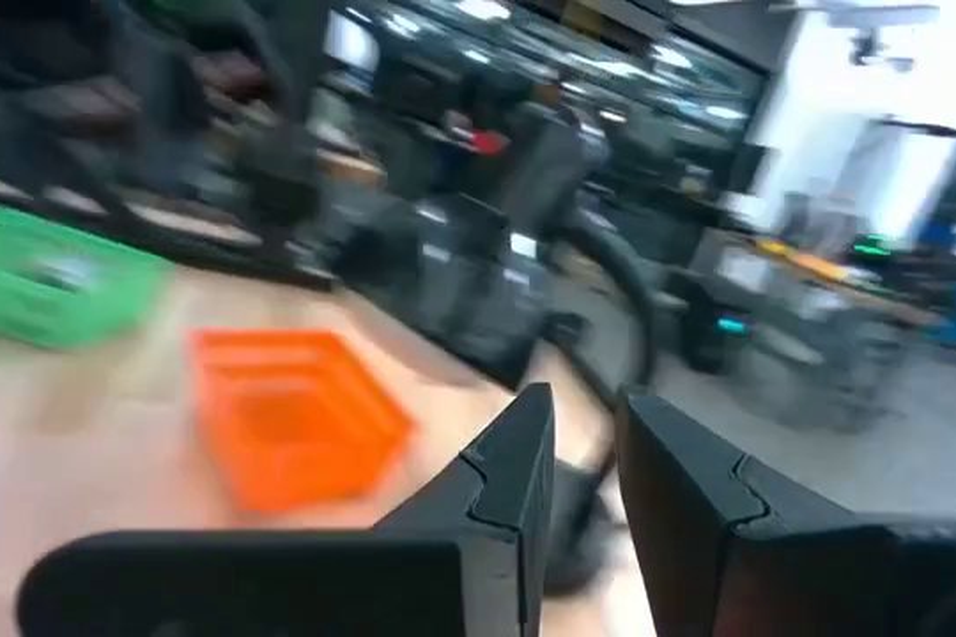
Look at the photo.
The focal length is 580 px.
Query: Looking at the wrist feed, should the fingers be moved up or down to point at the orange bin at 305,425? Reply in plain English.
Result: In the picture, down.
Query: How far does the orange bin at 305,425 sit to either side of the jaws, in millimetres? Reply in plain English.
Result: Approximately 189 mm left.
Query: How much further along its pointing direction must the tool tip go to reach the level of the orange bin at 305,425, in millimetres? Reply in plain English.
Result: Close to 281 mm.
